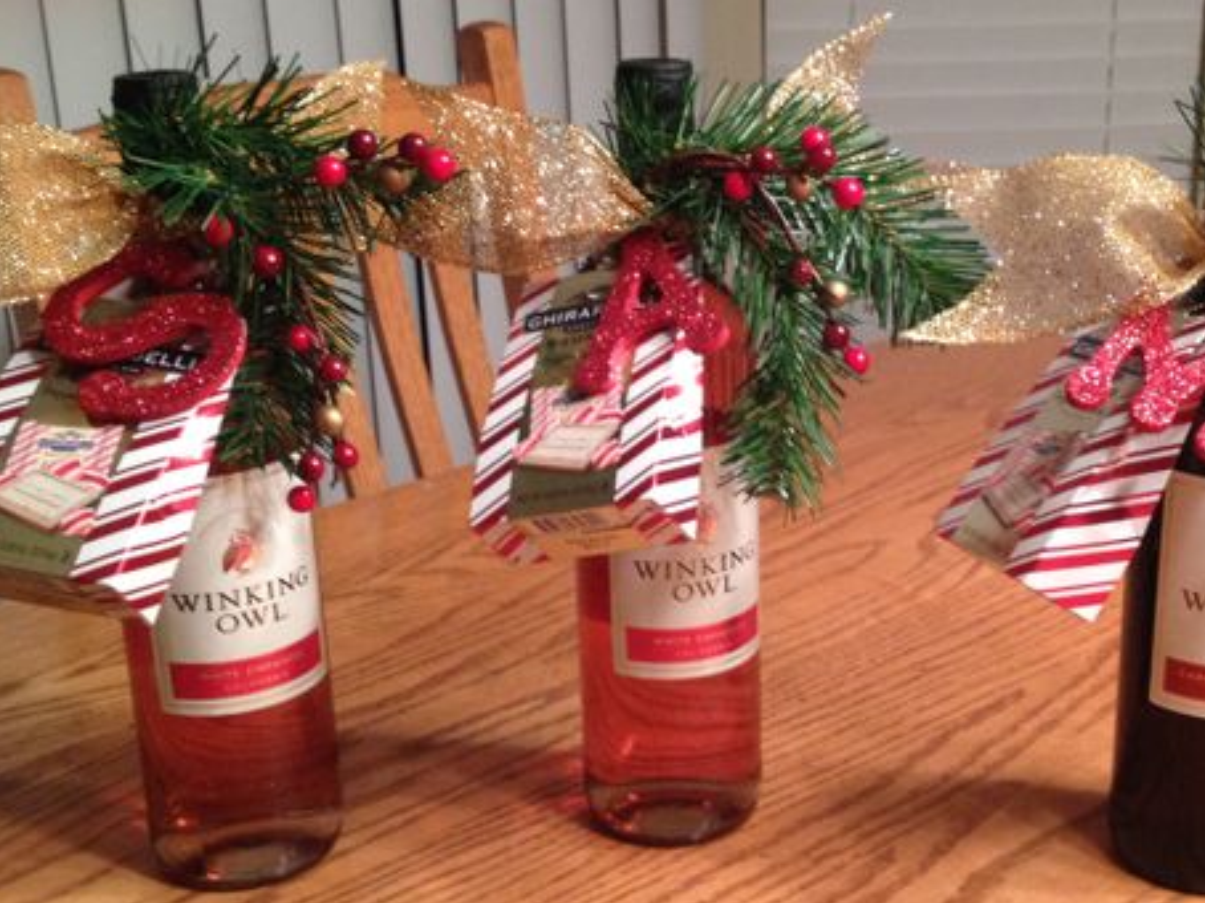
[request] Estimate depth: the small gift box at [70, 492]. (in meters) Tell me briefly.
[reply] It's roughly 0.949 m from the lens.
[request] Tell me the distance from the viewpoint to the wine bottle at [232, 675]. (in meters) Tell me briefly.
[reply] It's about 1.014 m away.
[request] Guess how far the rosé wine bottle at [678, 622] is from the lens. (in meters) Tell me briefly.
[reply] Maybe 1.043 m.
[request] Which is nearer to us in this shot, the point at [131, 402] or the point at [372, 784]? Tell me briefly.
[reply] The point at [131, 402] is in front.
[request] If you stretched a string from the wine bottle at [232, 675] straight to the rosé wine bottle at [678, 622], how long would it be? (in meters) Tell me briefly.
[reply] Just about 0.167 m.
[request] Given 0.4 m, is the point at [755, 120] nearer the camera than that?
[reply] No.
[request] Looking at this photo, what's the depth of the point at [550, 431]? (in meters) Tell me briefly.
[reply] I'd estimate 0.975 m.
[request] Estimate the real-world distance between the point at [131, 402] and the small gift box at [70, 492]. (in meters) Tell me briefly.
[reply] It's about 0.040 m.
